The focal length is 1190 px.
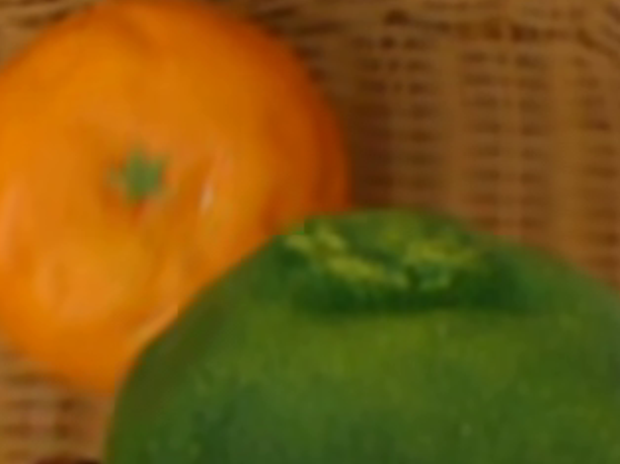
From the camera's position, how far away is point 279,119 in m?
0.218

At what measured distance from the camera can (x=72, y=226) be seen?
0.215m

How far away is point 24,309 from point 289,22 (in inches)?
3.98

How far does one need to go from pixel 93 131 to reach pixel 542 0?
118mm

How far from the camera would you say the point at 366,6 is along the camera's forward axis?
0.279 metres

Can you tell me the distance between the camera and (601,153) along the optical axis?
272mm

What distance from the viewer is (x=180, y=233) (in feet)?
0.697

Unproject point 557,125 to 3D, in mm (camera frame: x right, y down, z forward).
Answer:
(58, -25, 273)

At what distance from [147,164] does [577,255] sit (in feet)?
0.353

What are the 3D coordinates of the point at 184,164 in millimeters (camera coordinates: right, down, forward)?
(-22, -12, 211)

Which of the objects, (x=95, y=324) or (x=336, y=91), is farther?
(x=336, y=91)

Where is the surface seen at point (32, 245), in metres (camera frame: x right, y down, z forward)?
(-0.050, 0.002, 0.217)

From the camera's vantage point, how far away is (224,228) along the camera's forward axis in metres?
0.213

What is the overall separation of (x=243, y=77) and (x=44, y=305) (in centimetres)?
5.4

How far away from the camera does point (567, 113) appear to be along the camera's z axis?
0.274 meters

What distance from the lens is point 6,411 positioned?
0.263m

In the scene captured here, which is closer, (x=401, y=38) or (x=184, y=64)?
(x=184, y=64)

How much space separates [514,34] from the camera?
281 mm

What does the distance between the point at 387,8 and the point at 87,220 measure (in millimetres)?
101

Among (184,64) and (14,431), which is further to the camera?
(14,431)
